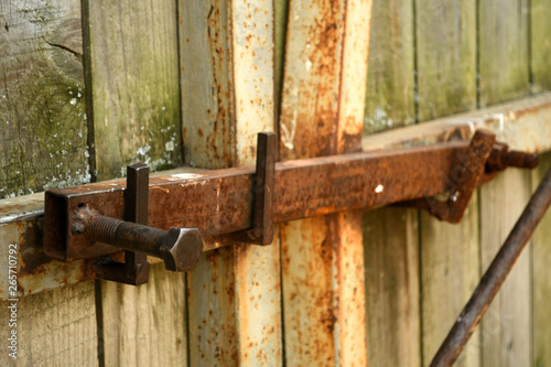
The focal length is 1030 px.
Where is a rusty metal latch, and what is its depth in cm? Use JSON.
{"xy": [256, 200], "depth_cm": 85.2}
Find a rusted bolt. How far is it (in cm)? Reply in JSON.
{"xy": [143, 238], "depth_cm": 69.7}
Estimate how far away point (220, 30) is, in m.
0.864
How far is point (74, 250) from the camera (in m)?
0.728
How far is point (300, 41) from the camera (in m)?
0.950
